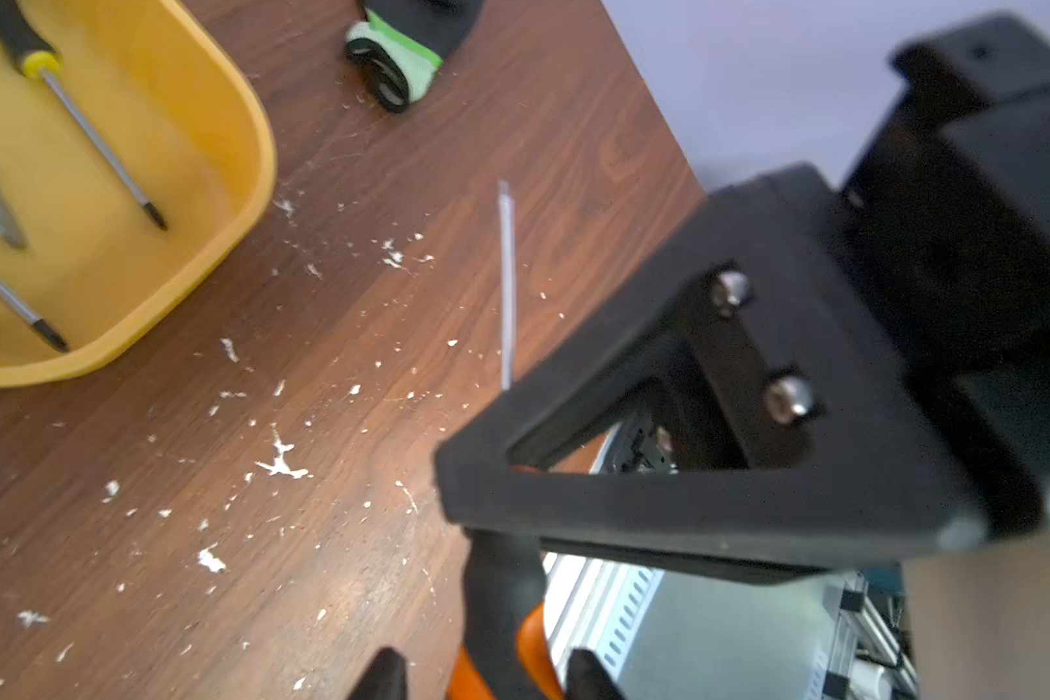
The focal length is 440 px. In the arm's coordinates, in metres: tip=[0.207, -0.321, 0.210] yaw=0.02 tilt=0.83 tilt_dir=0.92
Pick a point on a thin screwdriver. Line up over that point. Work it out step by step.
Thin screwdriver: pixel (35, 60)
Spot straight below the gripper: (480, 655)
Gap right in the picture ≈ -0.125 m
Gap up in the picture ≈ 0.211 m
Picture right, in the arm's axes = (cos(yaw), sin(yaw)) = (cos(0.02), sin(0.02)) = (1.000, 0.020)
Picture up, in the arm's axes = (-sin(yaw), cos(yaw)) = (-0.020, 1.000)
Move = gap right · picture right + gap up · picture up = -0.125 · (1.000, 0.020) + 0.211 · (-0.020, 1.000) = (-0.129, 0.208) m
Target = tip + move = (0.207, -0.321) + (-0.129, 0.208) = (0.078, -0.113) m
Length of the move = √((-0.129)² + 0.208²) = 0.245 m
Already lined up (within 0.02 m)? 0.245 ≥ 0.02, so no
